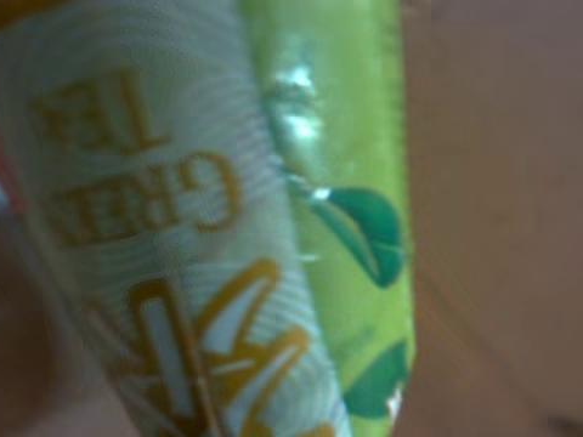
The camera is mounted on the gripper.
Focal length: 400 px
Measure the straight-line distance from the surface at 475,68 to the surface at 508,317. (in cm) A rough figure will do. 35 centimeters.
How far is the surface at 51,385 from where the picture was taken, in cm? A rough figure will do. 17 centimeters.
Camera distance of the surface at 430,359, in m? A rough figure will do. 0.38 meters.
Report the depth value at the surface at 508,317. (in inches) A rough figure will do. 19 inches.
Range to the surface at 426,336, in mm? 385 millimeters.
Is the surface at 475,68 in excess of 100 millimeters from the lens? Yes.
